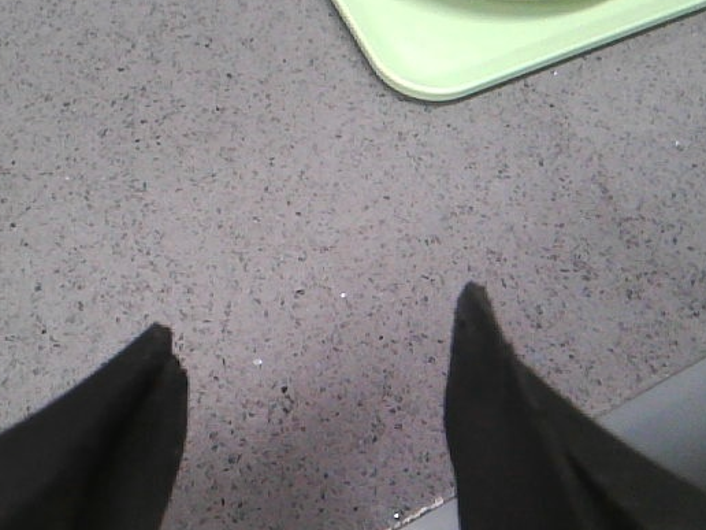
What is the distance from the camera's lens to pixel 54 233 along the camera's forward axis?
0.29 meters

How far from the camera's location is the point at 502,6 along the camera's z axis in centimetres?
37.0

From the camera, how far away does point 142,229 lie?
0.30 meters

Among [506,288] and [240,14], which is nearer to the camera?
[506,288]

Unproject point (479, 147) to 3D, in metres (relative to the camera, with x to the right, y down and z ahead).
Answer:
(0.062, -0.058, 0.331)

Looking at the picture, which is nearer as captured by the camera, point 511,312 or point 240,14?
point 511,312

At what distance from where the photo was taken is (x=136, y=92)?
33.0cm

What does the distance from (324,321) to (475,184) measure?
0.10 m

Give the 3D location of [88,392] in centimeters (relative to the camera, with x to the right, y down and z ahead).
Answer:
(-3.5, 1.7, 9.0)

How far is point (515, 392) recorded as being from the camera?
0.10 metres

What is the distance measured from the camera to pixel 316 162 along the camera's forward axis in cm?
32.0

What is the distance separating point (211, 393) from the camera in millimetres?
271

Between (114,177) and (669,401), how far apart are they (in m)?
0.26

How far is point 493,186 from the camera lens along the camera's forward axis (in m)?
0.32

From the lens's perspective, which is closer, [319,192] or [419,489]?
[419,489]

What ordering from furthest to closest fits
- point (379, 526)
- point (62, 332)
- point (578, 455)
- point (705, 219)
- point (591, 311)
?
point (705, 219) > point (591, 311) > point (62, 332) > point (379, 526) > point (578, 455)

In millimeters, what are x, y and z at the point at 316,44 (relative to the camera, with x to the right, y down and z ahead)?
(-19, -117, 352)

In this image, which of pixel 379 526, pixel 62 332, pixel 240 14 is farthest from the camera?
pixel 240 14

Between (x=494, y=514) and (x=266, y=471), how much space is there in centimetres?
17.5

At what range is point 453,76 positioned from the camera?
34.6 centimetres

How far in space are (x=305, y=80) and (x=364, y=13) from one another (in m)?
0.05

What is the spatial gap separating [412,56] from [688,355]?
0.19 m

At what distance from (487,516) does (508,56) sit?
299 mm
